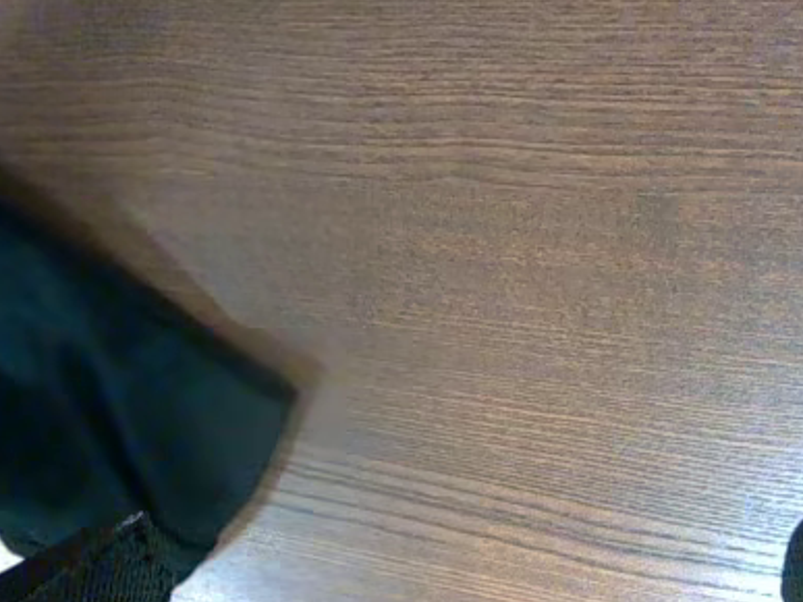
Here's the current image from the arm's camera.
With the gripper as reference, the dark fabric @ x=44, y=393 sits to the left.
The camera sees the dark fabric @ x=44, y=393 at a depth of 0.327 meters.
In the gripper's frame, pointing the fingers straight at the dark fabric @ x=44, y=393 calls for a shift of 0.212 meters left and 0.106 meters down.
